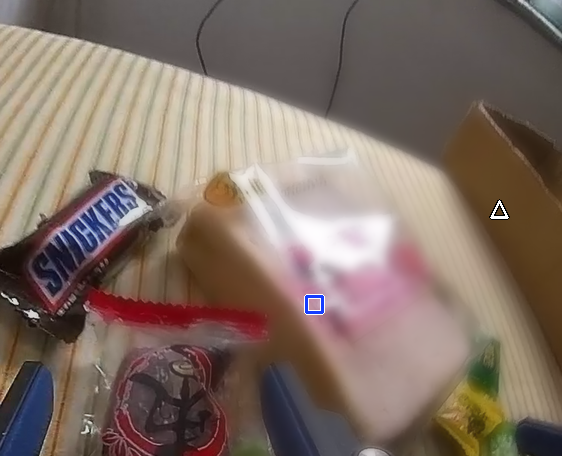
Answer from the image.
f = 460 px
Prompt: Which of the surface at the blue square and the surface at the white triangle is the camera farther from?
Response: surface at the white triangle

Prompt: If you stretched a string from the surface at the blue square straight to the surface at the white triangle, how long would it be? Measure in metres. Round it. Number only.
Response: 0.24

